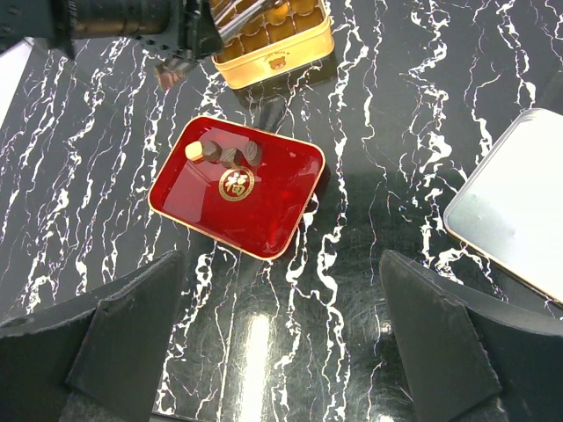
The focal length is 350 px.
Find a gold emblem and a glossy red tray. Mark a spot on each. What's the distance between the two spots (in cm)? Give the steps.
Gold emblem: at (237, 180), depth: about 49.9 cm
Glossy red tray: at (249, 207), depth: about 48.0 cm
Difference in the image plane: about 4.3 cm
Depth difference = 49.9 - 48.0 = 1.9 cm
Total distance = sqrt(difference in the image plane^2 + depth difference^2) = sqrt(4.3^2 + 1.9^2) = 4.7 cm
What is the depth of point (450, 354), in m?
0.087
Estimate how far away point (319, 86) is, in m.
0.516
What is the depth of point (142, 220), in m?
0.530
